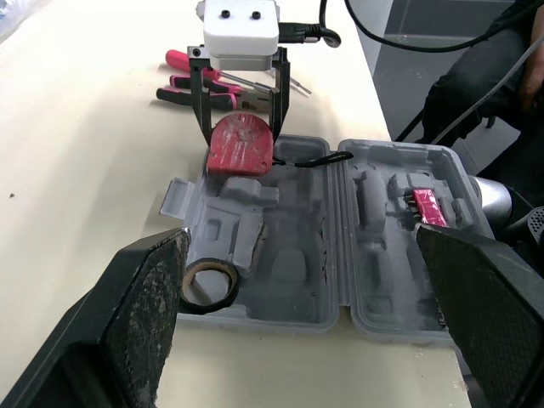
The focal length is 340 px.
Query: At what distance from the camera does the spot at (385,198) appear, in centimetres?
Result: It's 28.5 cm away.
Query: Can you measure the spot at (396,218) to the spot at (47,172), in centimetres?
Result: They're about 31.1 cm apart.
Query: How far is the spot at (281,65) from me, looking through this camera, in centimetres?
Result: About 26.1 cm from the camera.
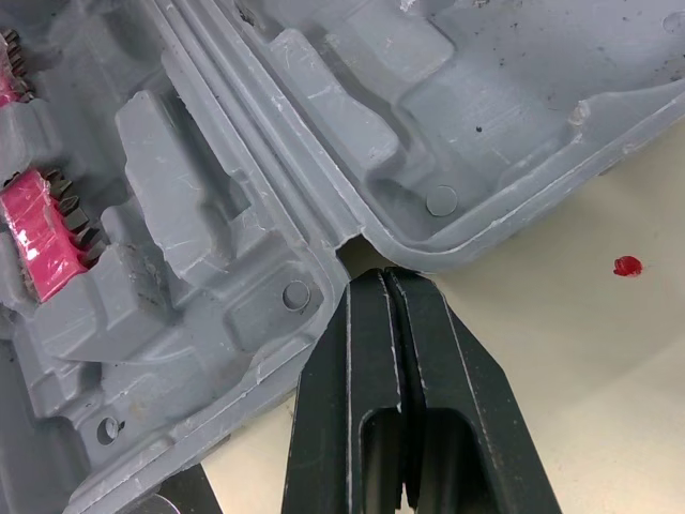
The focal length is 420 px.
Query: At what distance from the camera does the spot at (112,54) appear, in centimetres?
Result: It's 15.2 cm away.
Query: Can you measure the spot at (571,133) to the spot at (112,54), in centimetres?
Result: They're about 15.6 cm apart.
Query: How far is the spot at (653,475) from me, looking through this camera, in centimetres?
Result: About 8.8 cm from the camera.
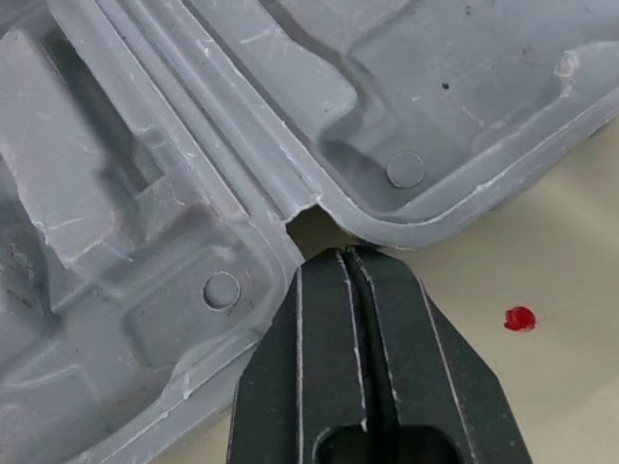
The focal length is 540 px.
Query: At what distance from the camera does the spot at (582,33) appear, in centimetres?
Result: It's 11.4 cm away.
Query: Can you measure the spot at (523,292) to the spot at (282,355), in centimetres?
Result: They're about 6.1 cm apart.
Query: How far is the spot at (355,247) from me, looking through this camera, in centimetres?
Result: About 9.7 cm from the camera.
